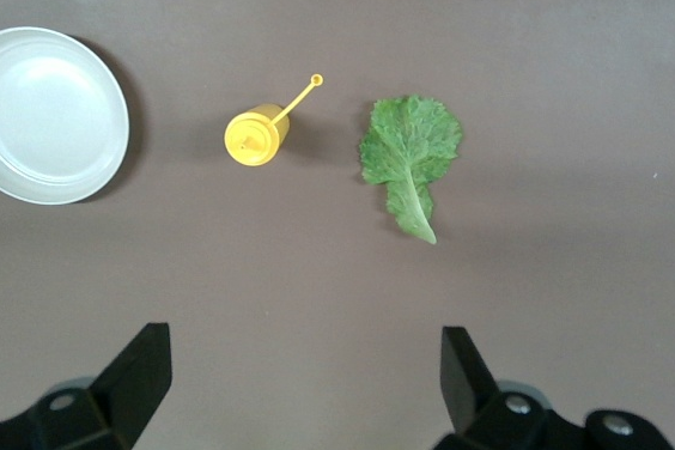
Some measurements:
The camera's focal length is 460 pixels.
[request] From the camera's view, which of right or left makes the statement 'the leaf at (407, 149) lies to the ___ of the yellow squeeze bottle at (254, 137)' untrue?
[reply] left
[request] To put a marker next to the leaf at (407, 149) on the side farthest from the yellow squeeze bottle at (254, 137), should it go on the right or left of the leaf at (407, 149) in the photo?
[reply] right
